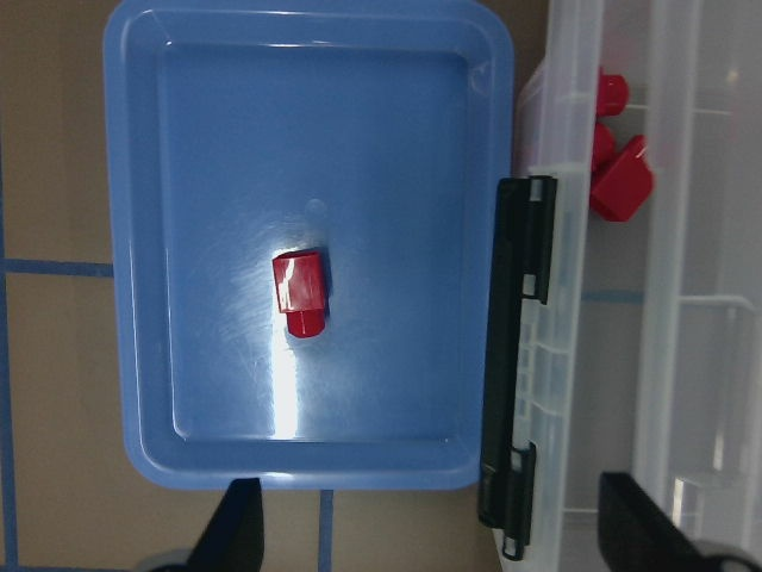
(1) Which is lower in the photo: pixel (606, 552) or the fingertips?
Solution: Pixel (606, 552).
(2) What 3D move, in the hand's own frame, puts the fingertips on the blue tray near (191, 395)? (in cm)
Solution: Left 15.6 cm, down 4.8 cm, forward 23.9 cm.
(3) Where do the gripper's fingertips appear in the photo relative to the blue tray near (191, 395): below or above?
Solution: Below.
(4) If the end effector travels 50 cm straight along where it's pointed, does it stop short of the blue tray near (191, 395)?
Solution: No.
